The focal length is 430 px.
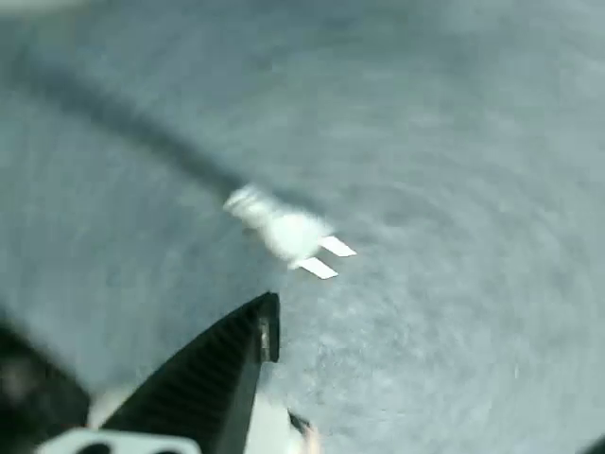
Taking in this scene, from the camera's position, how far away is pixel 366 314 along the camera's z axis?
0.198 metres

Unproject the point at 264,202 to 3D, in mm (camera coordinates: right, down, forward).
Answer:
(-21, -11, 180)

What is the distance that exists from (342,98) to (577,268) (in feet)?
0.428

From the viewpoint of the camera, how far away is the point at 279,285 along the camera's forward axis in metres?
0.192

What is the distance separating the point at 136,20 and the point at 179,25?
16mm

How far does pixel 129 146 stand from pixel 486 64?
0.144m

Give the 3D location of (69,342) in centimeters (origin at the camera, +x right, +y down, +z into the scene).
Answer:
(-11.2, 5.3, 19.6)

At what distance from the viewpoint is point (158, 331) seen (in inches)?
7.72

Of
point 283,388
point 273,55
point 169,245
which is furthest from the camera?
point 283,388

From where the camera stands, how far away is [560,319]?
20.2 centimetres

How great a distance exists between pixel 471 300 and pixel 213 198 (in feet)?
0.412

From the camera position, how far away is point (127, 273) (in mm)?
187

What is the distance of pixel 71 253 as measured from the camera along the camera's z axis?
18.3cm

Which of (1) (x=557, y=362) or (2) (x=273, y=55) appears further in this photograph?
(1) (x=557, y=362)

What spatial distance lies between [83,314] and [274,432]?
0.109m

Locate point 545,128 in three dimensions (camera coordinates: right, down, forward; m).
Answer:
(0.095, -0.041, 0.174)

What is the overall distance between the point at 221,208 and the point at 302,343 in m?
0.074

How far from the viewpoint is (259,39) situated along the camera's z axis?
0.161 metres

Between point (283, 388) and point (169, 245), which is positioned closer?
point (169, 245)

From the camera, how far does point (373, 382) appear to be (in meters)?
0.210

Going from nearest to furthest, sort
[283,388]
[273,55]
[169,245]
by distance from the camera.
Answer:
[273,55] < [169,245] < [283,388]

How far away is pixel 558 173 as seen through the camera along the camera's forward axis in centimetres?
18.0

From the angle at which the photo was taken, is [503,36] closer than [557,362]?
Yes
